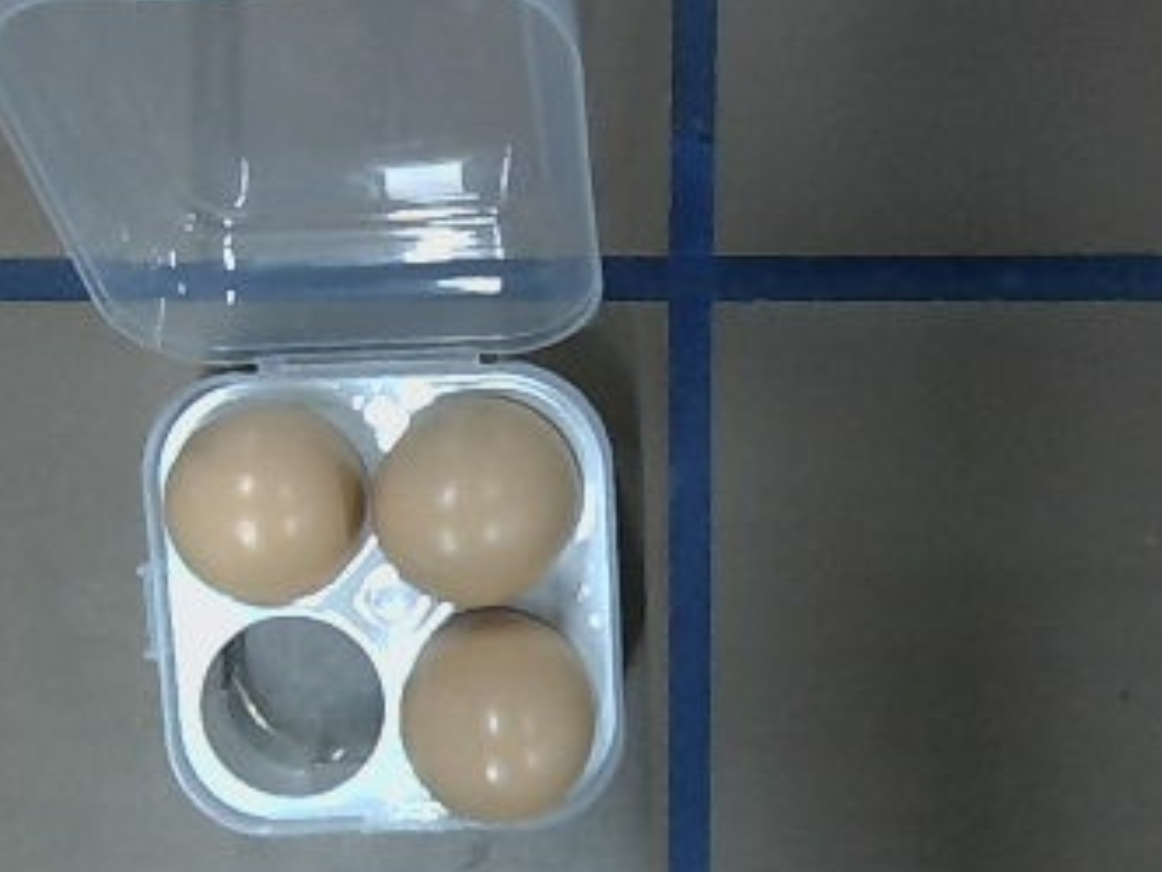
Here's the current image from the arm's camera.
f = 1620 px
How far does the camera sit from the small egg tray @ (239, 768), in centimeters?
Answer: The depth is 36 centimeters.
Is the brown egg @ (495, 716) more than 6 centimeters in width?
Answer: no
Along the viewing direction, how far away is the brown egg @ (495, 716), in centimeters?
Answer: About 33 centimeters from the camera.
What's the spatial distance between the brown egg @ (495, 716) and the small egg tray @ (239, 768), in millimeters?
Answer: I get 69 millimeters.
